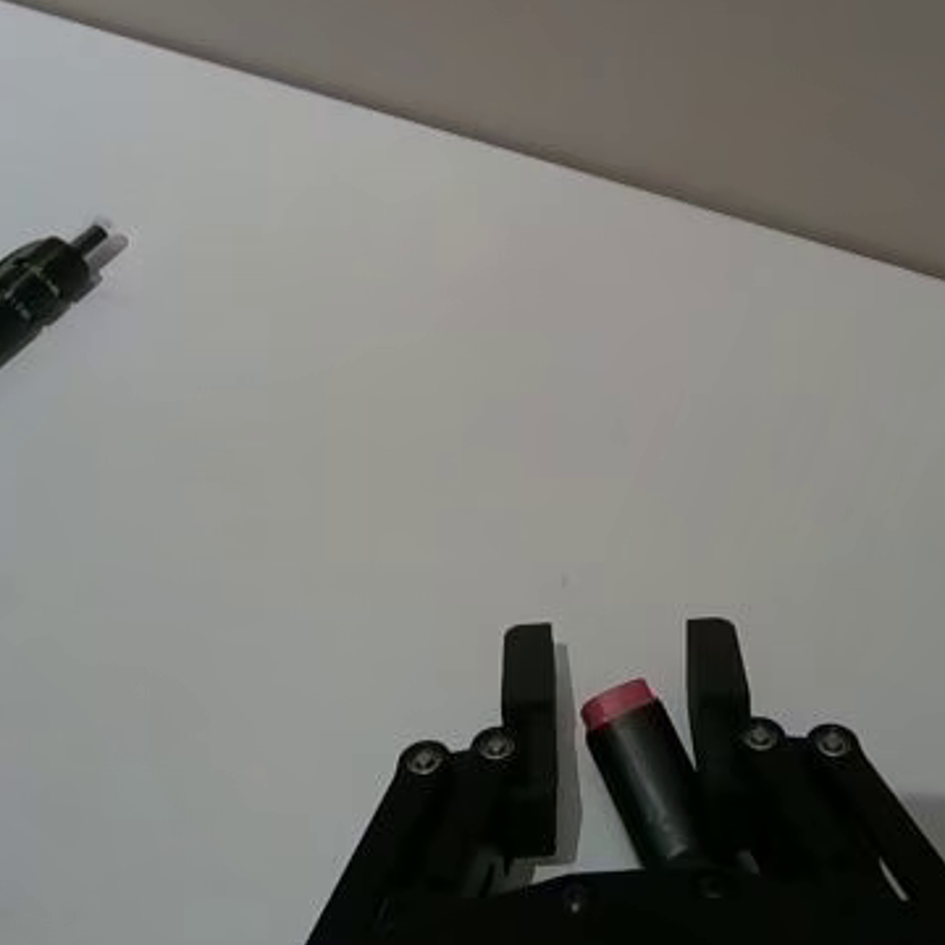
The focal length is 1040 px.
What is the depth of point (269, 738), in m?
0.181
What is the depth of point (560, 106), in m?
0.261
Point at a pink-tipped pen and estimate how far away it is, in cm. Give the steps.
Location: (636, 767)
Opposite edges: (612, 798), (689, 764)
Size in the image = √((689 − 612)² + (798 − 764)²) = 84 px
Physical size ≈ 1.3 cm
Depth = focal length × physical size ÷ size in the image = 1040 × 1.3 ÷ 84 = 16.1 cm
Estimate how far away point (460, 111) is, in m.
0.276
